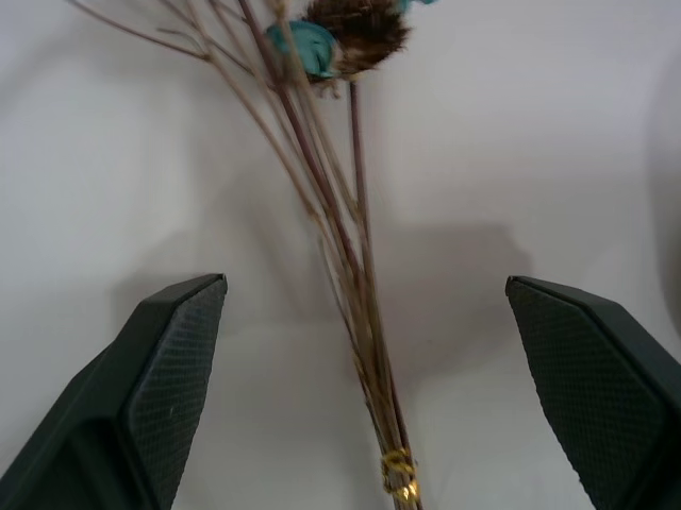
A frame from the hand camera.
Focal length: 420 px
### For this image, is the surface at <637, 231> less than 8 inches away from the camera? True or false?
true

### For this image, is the surface at <178, 402> less than 6 inches away from the camera? True or false?
true

### For this image, is the surface at <668, 257> less than 6.4 inches away from the camera? True or false?
true

### For this image, is the surface at <600, 438> less than 6.3 inches away from the camera? True or false?
true

### For this image, is the surface at <398, 205> less than 2.1 inches away from the camera? True or false?
false

### For this image, is the surface at <277, 425> less than 6 inches away from the camera? True or false?
true

### How far apart, point to point, are the surface at <668, 257> and the surface at <398, 205> (inches)? Roughly is fine.
~3 inches

### How far does the surface at <300, 423> lie from the point of view of this shot (inches)? Roughly is fine.
~4 inches

